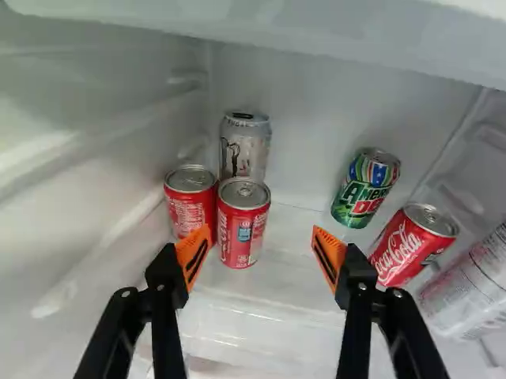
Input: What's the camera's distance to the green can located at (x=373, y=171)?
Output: Roughly 25.5 centimetres.
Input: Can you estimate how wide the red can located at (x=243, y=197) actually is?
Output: Roughly 5.0 centimetres.
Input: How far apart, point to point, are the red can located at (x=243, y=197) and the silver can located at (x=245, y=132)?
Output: Roughly 7.7 centimetres.
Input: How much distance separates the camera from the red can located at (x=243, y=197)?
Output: Roughly 19.1 centimetres.
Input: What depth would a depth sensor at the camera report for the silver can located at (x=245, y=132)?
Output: Roughly 21.3 centimetres.
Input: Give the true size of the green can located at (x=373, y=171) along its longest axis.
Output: Roughly 12.7 centimetres.
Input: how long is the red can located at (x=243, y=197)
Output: Roughly 11.0 centimetres.
